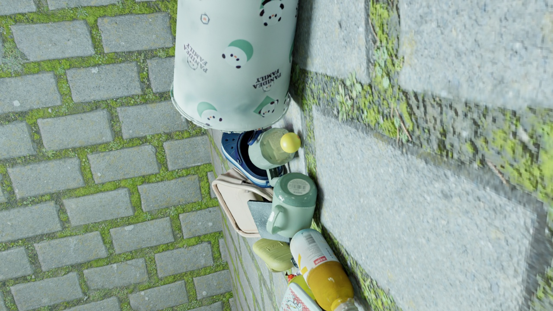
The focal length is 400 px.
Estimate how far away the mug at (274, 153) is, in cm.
84.8
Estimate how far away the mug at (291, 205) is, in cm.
74.7
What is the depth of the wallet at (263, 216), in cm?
95.1
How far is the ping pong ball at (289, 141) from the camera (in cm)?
77.6
